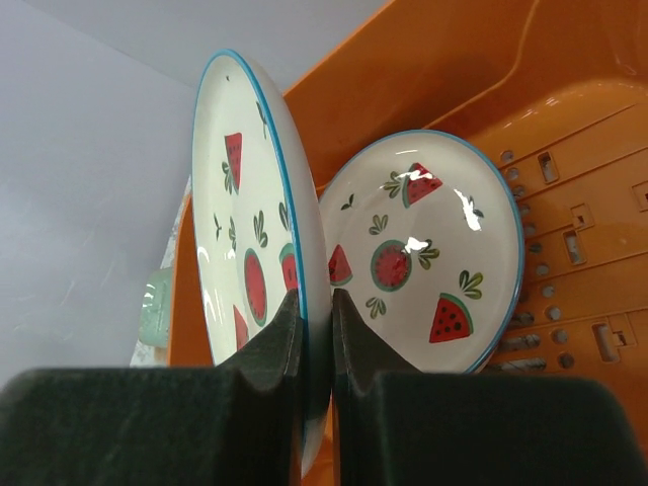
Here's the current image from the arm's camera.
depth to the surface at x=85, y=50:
28 inches
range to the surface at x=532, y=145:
12 inches
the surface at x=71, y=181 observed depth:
29 inches
